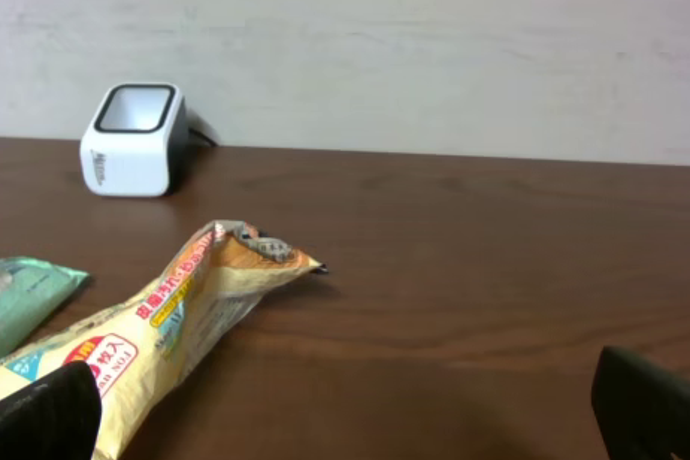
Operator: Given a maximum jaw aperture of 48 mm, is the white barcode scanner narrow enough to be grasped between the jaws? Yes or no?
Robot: No.
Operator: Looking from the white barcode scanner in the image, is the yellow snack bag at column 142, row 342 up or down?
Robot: down
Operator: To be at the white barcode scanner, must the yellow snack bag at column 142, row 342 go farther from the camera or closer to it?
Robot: farther
